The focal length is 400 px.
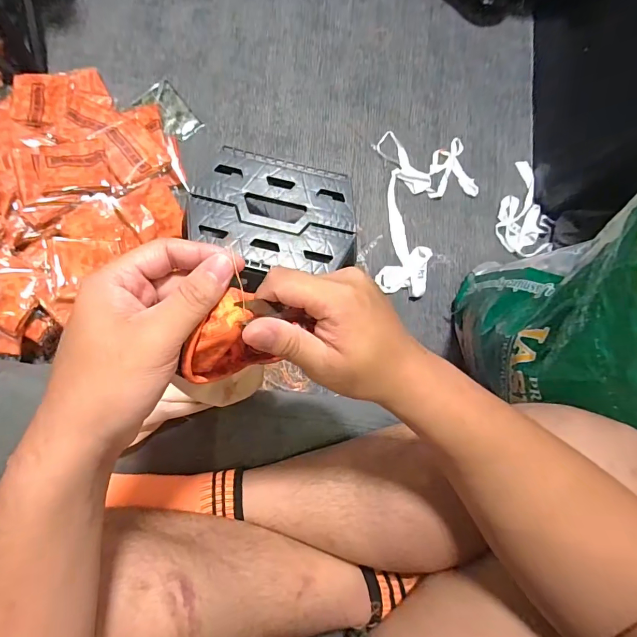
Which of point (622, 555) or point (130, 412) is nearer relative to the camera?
point (130, 412)

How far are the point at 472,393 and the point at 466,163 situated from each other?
857mm

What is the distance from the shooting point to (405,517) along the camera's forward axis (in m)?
0.35

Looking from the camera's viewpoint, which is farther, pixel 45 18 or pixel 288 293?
pixel 45 18

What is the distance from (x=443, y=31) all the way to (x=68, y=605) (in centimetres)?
127.6

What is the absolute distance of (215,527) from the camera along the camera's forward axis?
0.36 meters

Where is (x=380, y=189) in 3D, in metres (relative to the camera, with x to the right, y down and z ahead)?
(0.134, -0.294, 0.943)

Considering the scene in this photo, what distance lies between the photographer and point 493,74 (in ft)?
3.43

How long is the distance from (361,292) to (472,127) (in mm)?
939

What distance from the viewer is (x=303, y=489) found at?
39.5cm

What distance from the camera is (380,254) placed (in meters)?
0.91

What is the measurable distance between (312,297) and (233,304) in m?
0.05

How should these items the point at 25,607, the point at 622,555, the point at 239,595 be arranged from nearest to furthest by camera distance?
the point at 25,607
the point at 622,555
the point at 239,595

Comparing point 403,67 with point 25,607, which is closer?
point 25,607

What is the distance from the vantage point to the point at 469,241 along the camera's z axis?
96.5 cm

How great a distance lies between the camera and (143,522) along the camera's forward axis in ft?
1.06

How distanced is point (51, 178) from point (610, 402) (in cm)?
91.3

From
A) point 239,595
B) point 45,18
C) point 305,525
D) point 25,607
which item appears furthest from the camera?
point 45,18

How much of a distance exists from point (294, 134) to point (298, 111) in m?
0.06

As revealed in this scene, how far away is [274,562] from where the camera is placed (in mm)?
355

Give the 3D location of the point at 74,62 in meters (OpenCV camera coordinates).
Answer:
(-0.567, -0.589, 0.882)

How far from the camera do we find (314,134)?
941 millimetres

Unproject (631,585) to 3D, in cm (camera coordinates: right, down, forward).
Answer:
(18.4, 16.0, 25.5)
